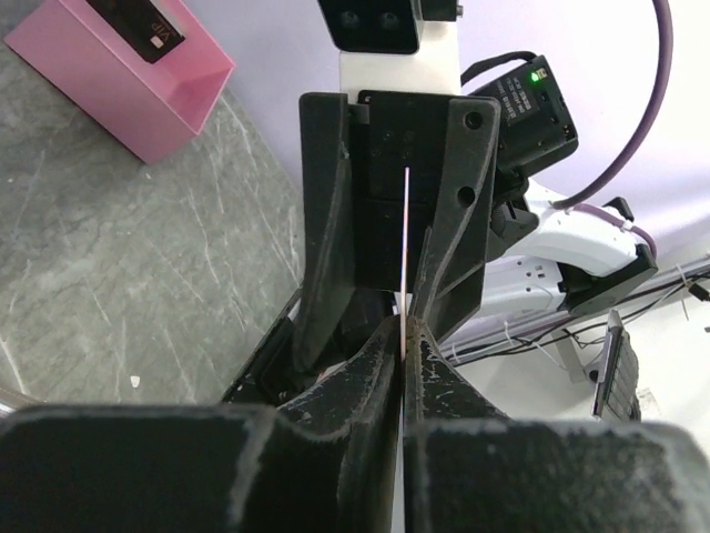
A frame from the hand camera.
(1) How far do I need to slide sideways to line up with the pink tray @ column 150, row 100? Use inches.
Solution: Approximately 10.0 in left.
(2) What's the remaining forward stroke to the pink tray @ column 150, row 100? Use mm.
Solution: 320 mm.
